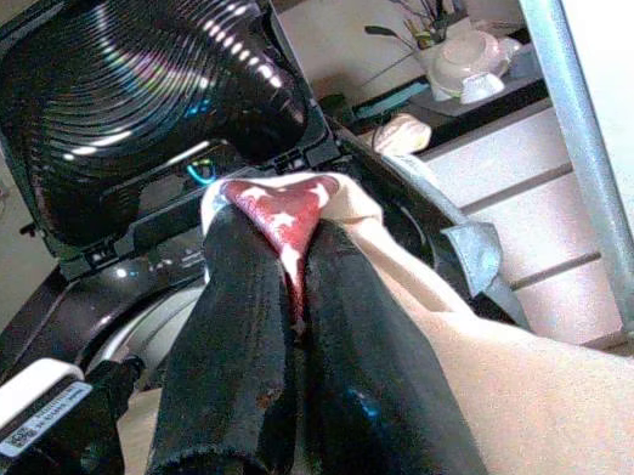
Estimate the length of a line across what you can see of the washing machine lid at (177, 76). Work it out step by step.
Physical size ≈ 45.7 cm
Opposite edges: (5, 157), (279, 29)
Size in the image = √((279 − 5)² + (157 − 29)²) = 302 px
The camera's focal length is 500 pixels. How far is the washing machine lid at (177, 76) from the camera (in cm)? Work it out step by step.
Depth = focal length × physical size / size in the image = 500 × 45.7 / 302 = 75.7 cm
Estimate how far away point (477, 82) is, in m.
0.88
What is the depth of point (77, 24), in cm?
70.2
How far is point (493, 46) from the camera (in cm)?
88.8
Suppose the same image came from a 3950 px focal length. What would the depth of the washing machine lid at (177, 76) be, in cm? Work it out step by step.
Depth = focal length × physical size / size in the image = 3950 × 45.7 / 302 = 597.7 cm
